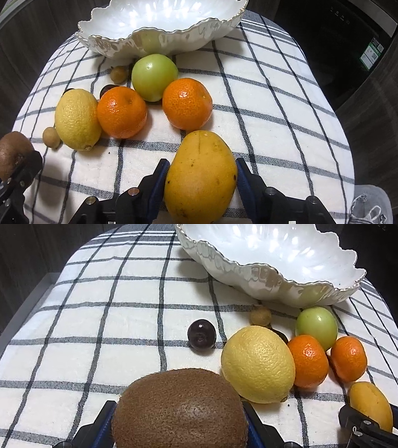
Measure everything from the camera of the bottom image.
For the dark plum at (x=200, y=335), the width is 2.6 cm.
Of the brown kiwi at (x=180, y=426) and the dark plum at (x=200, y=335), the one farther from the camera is the dark plum.
